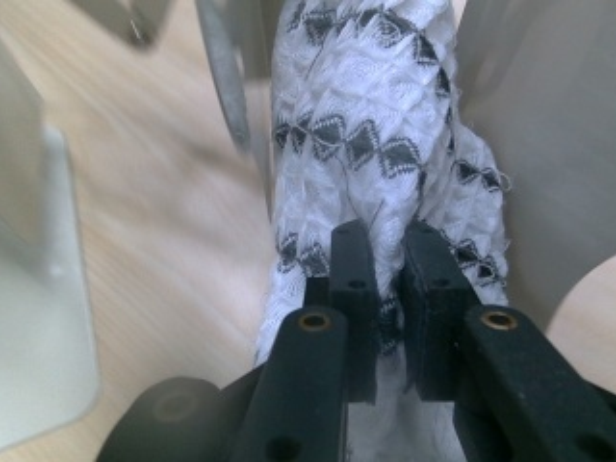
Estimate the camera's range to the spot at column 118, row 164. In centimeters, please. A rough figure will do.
~20 centimeters
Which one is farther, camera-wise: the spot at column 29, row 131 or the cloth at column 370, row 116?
the spot at column 29, row 131
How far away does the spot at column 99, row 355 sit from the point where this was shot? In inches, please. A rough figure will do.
~6 inches
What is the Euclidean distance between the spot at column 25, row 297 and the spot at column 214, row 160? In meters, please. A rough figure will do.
~0.09 meters
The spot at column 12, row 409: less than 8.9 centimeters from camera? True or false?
false
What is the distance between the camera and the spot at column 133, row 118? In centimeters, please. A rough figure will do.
~22 centimeters
